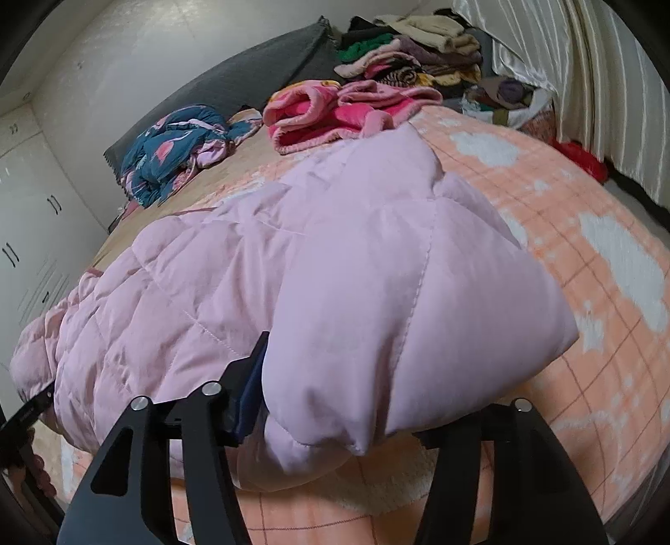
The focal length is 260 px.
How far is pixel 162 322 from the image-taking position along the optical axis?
13.5cm

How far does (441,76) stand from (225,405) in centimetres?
178.2

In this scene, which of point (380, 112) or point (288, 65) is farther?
point (288, 65)

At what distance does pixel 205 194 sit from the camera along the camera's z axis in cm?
70.0

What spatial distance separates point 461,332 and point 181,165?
52.47 inches

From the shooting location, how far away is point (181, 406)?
2.59 inches

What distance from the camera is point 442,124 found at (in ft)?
1.461

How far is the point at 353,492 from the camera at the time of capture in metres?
0.120

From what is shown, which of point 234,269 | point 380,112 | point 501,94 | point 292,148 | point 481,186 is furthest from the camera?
point 501,94

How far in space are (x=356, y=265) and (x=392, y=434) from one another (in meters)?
0.051

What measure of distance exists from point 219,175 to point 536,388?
0.969 meters

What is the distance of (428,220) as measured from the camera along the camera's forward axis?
7.9cm

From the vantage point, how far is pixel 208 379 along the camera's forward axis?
0.109 metres

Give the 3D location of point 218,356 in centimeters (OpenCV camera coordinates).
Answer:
(-6.0, 4.2, 11.7)

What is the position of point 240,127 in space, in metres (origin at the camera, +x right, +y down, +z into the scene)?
(-0.523, -0.809, 1.197)

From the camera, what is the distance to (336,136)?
1.862ft

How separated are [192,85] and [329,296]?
234.2 centimetres

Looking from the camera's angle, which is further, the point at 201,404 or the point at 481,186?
the point at 481,186

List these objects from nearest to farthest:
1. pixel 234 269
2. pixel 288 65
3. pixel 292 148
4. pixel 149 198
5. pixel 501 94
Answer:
pixel 234 269
pixel 292 148
pixel 501 94
pixel 149 198
pixel 288 65

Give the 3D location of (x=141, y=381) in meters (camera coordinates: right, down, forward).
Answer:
(-0.118, 0.066, 0.113)

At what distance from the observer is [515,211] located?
8.65 inches

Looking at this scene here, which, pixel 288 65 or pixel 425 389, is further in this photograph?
pixel 288 65
